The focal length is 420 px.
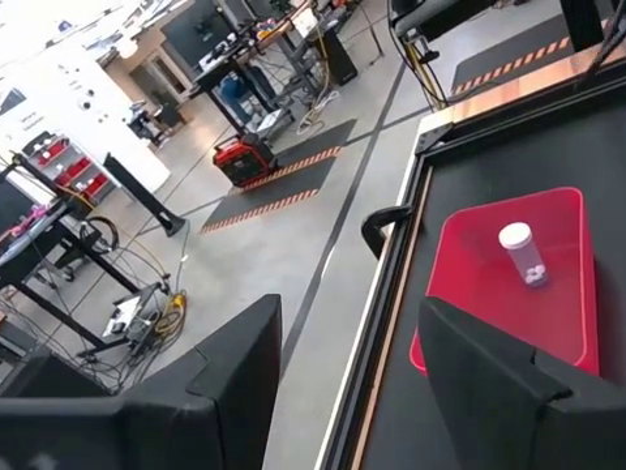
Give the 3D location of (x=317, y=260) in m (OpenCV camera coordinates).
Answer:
(0.025, 0.140, 2.322)

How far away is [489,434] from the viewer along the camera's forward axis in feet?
0.236

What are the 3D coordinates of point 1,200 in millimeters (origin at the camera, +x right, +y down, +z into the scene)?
(-2010, -223, 2708)

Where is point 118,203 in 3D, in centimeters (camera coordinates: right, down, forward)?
(-232.0, -38.0, 501.5)

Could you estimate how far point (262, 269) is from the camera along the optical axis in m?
2.613

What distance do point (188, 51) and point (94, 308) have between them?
7.688 feet

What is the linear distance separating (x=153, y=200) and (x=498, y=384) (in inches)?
164.74

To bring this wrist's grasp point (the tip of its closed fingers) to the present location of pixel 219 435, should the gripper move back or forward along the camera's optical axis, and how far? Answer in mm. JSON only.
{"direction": "back", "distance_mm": 51}

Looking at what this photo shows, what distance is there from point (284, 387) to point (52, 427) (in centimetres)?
185.4

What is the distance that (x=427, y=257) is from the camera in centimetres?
52.1

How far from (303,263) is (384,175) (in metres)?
0.723

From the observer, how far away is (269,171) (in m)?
3.724

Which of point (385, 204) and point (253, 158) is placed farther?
point (253, 158)

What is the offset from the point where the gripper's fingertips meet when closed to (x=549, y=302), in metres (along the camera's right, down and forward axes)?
(0.202, 0.040, 0.267)

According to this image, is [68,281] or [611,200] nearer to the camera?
[611,200]

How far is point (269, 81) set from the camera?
4233mm

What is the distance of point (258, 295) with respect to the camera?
95.61 inches

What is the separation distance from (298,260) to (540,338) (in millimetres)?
2108

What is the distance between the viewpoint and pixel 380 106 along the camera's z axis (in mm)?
3368

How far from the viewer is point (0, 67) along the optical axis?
4.040 m

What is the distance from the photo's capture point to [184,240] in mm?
3827

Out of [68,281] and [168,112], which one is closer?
[68,281]

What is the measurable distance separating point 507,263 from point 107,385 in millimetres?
2784

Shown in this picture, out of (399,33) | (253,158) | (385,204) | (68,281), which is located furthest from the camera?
(68,281)

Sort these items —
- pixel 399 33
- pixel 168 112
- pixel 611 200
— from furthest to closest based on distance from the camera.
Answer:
pixel 168 112
pixel 399 33
pixel 611 200

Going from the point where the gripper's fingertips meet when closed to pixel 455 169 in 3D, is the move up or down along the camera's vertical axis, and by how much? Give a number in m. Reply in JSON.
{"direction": "up", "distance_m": 0.117}

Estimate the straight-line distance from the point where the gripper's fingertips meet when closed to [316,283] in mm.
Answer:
2081
